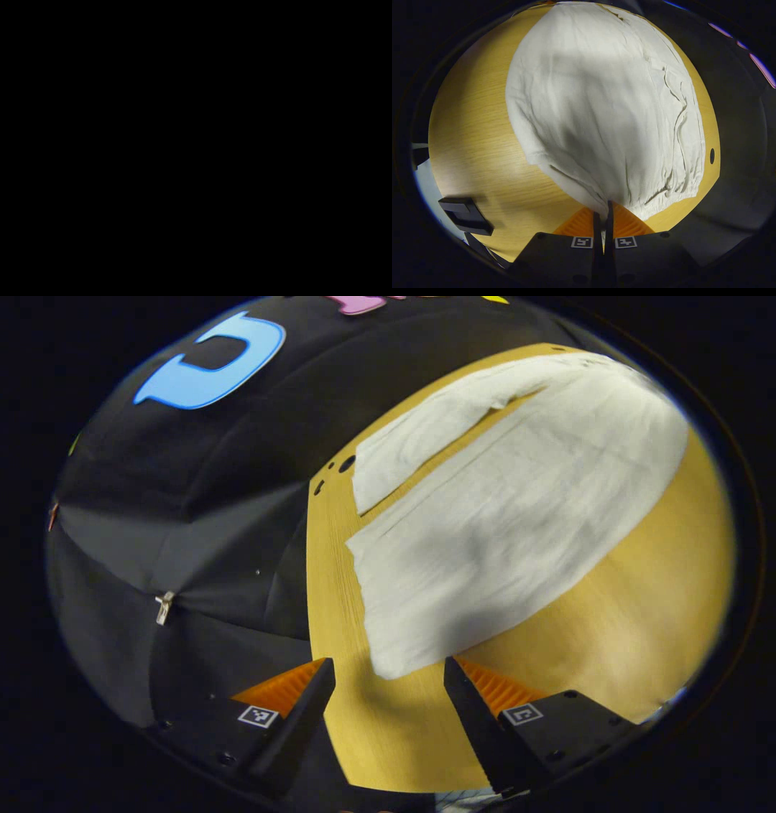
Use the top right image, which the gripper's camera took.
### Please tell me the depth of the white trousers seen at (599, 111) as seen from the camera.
about 13.8cm

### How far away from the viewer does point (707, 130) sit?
about 24.7cm

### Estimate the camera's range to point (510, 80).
about 10.9cm

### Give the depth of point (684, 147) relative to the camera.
about 18.5cm

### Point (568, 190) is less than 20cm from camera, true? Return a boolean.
true

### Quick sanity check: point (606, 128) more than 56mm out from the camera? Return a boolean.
true

